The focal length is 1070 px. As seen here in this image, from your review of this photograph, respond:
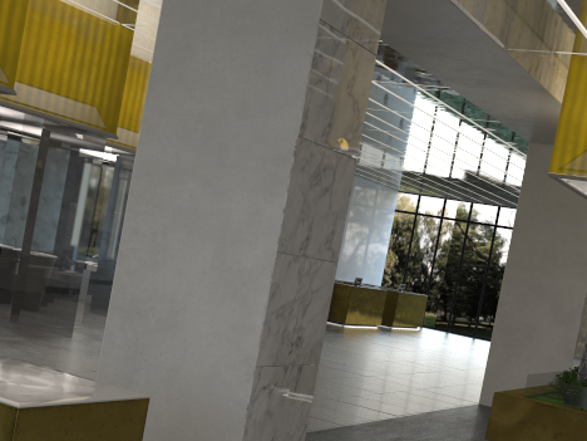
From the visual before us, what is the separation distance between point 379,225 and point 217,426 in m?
40.0

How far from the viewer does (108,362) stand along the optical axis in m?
9.82

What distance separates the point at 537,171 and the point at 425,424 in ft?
22.4

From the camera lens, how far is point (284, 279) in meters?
9.42

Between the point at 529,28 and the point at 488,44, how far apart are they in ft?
4.49

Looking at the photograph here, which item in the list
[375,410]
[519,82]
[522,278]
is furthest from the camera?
[522,278]

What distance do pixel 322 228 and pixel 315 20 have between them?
190 centimetres

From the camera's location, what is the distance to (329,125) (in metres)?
9.77

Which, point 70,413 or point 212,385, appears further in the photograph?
point 212,385

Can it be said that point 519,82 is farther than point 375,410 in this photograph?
No

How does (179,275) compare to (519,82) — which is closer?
(179,275)

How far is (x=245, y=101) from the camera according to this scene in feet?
31.1

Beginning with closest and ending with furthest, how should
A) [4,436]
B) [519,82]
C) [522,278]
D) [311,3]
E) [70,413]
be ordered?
1. [4,436]
2. [70,413]
3. [311,3]
4. [519,82]
5. [522,278]

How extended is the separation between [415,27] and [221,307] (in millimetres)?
5662

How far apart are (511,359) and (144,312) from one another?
1379 cm

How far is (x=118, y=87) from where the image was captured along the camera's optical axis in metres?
19.9

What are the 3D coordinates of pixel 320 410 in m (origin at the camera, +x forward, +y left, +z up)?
(16.91, -0.39, -2.99)

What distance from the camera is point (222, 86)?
9.60m

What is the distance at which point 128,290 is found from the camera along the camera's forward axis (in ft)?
32.2

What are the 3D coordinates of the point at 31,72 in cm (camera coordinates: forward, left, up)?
(1763, 436, 247)

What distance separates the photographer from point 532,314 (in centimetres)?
2205

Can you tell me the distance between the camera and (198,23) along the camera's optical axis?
977 centimetres

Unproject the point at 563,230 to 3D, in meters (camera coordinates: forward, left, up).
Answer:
(21.98, -5.24, -0.23)
